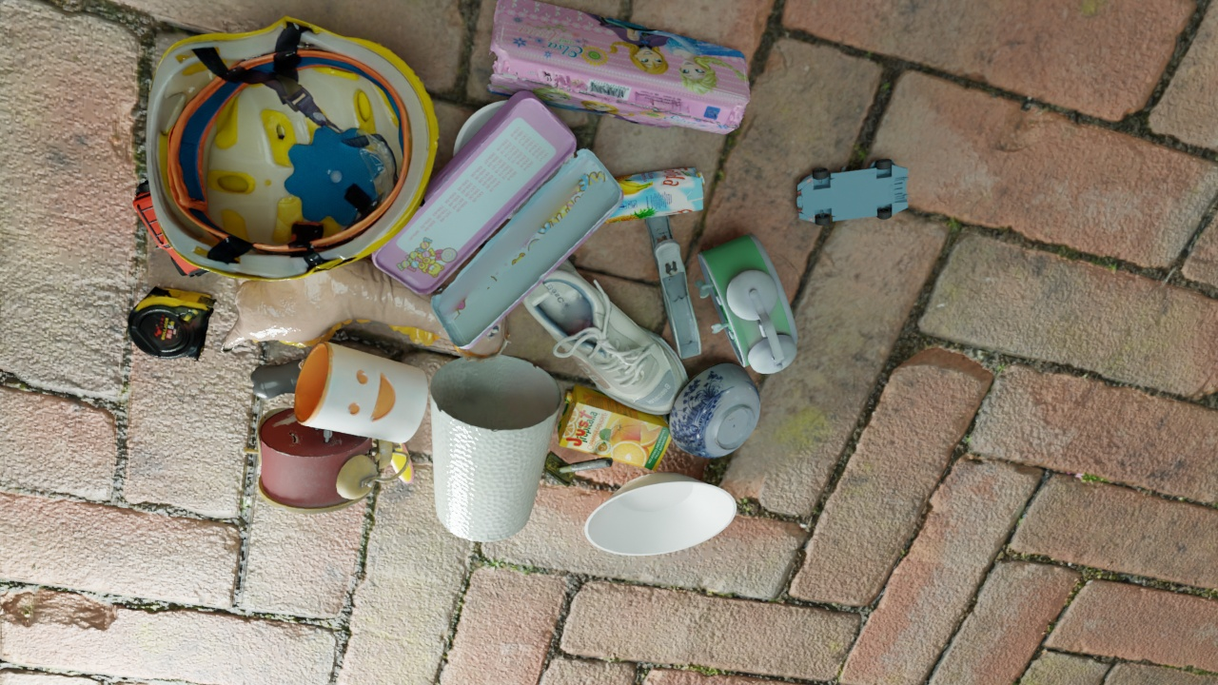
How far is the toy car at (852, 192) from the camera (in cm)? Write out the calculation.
Edges: (796, 197), (906, 186)
Actual size across the view ~ 11.1 cm
Size in pixels = sqrt((906 - 796)**2 + (197 - 186)**2) = 111 px
Focal length ~ 870 px
Distance = focal length * actual size / size in pixels = 870 * 11.1 / 111 = 87.0 cm
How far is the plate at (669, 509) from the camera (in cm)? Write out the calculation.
Edges: (589, 514), (736, 513)
Actual size across the view ~ 16.8 cm
Size in pixels = sqrt((736 - 589)**2 + (514 - 513)**2) = 147 px
Distance = focal length * actual size / size in pixels = 870 * 16.8 / 147 = 99.4 cm
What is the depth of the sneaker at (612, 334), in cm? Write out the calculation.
Edges: (535, 286), (673, 404)
Actual size across the view ~ 18.5 cm
Size in pixels = sqrt((673 - 535)**2 + (404 - 286)**2) = 182 px
Distance = focal length * actual size / size in pixels = 870 * 18.5 / 182 = 88.4 cm
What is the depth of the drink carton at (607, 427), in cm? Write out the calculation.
Edges: (561, 413), (669, 443)
Actual size across the view ~ 12.4 cm
Size in pixels = sqrt((669 - 561)**2 + (443 - 413)**2) = 112 px
Distance = focal length * actual size / size in pixels = 870 * 12.4 / 112 = 96.3 cm
